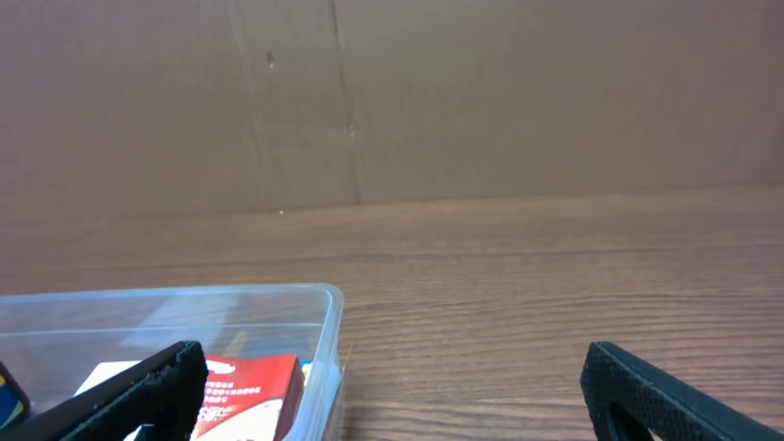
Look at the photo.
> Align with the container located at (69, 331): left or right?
Left.
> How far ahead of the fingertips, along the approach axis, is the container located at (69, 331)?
Roughly 0.17 m.
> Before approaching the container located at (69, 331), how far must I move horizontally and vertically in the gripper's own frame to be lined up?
0.25 m left / 0.14 m down.
